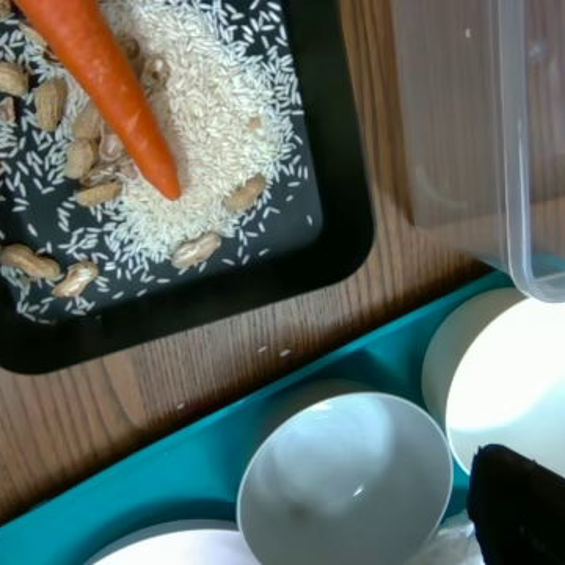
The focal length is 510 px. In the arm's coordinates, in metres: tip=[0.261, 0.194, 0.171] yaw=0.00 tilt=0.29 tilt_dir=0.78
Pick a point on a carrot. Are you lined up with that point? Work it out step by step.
Carrot: at (68, 22)
Where the gripper would land: (156, 263)
Gap right in the image: about -0.035 m
Gap up in the image: about 0.104 m
Image right, in the arm's axes = (cos(yaw), sin(yaw)) = (cos(0.00), sin(0.00)) = (1.000, 0.000)
Image up, in the arm's axes = (-sin(yaw), cos(yaw)) = (0.000, 1.000)
Move = gap right * image right + gap up * image up = -0.035 * (1.000, 0.000) + 0.104 * (0.000, 1.000) = (-0.035, 0.104) m
New position = tip + move = (0.261, 0.194) + (-0.035, 0.104) = (0.226, 0.298) m
Distance to move = sqrt((-0.035)^2 + 0.104^2) = 0.110 m
Lined up (within 0.02 m)? 0.110 >= 0.02, so no
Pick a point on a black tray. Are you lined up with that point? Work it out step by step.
Black tray: at (33, 347)
Where the gripper would land: (156, 263)
Gap right in the image: about -0.061 m
Gap up in the image: about -0.036 m
Image right, in the arm's axes = (cos(yaw), sin(yaw)) = (cos(0.00), sin(0.00)) = (1.000, 0.000)
Image up, in the arm's axes = (-sin(yaw), cos(yaw)) = (0.000, 1.000)
Move = gap right * image right + gap up * image up = -0.061 * (1.000, 0.000) + (-0.036) * (0.000, 1.000) = (-0.061, -0.036) m
New position = tip + move = (0.261, 0.194) + (-0.061, -0.036) = (0.200, 0.158) m
Distance to move = sqrt((-0.061)^2 + (-0.036)^2) = 0.071 m
Lined up (within 0.02 m)? 0.071 >= 0.02, so no
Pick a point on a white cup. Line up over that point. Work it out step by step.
White cup: at (532, 361)
Where the gripper would land: (156, 263)
Gap right in the image: about 0.231 m
Gap up in the image: about -0.069 m
Image right, in the arm's axes = (cos(yaw), sin(yaw)) = (cos(0.00), sin(0.00)) = (1.000, 0.000)
Image up, in the arm's axes = (-sin(yaw), cos(yaw)) = (0.000, 1.000)
Move = gap right * image right + gap up * image up = 0.231 * (1.000, 0.000) + (-0.069) * (0.000, 1.000) = (0.231, -0.069) m
New position = tip + move = (0.261, 0.194) + (0.231, -0.069) = (0.492, 0.125) m
Distance to move = sqrt(0.231^2 + (-0.069)^2) = 0.241 m
Lined up before the move (within 0.02 m)? 0.241 >= 0.02, so no
